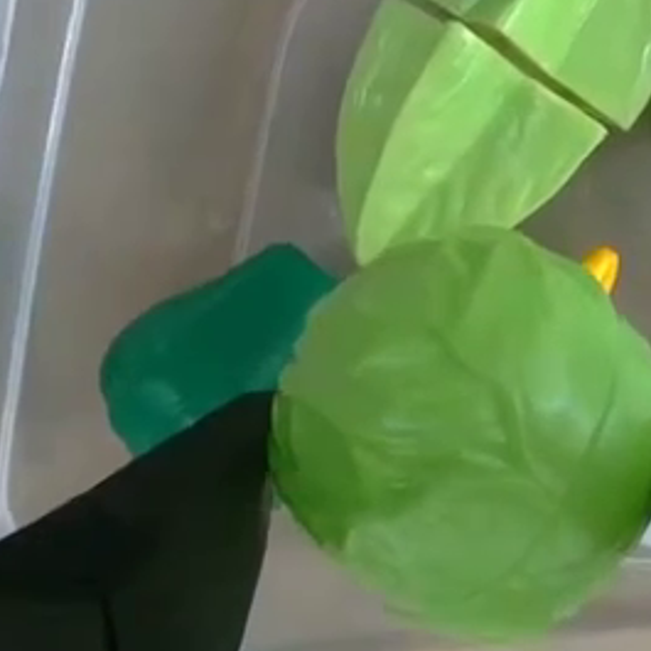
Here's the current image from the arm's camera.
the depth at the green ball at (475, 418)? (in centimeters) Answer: 8 centimeters
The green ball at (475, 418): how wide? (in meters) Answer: 0.05 meters
